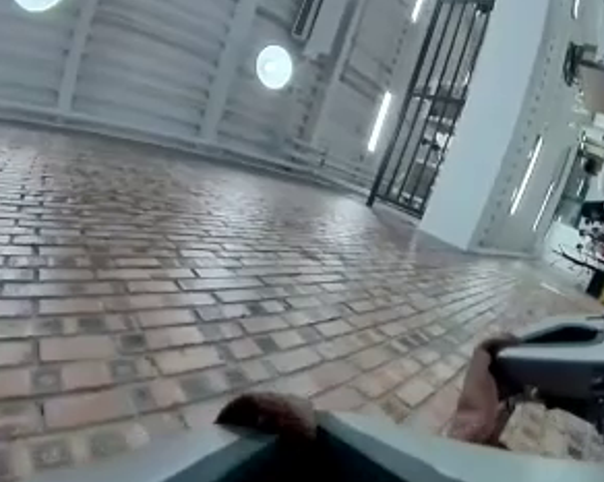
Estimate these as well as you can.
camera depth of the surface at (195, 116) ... 419 cm
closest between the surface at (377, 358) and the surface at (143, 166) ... The surface at (377, 358)
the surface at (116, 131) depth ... 336 cm
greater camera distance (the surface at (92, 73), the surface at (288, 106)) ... The surface at (288, 106)
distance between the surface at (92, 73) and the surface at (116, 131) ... 78 cm
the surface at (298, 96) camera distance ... 512 cm
